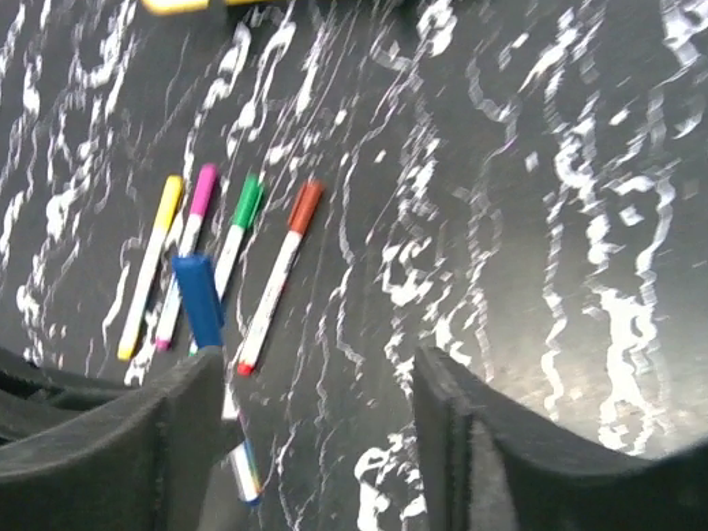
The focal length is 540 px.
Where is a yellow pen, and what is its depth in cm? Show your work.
Position in the image: (153, 257)
Opposite edges: (123, 361), (177, 176)
Apparent size = √((177 - 123)² + (361 - 176)²) = 193 px
Actual size ≈ 14.6 cm
Depth = focal length × actual size / apparent size = 540 × 14.6 / 193 = 40.8 cm
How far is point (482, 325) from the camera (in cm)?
32.6
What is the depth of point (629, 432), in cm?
28.7
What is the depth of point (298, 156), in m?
0.400
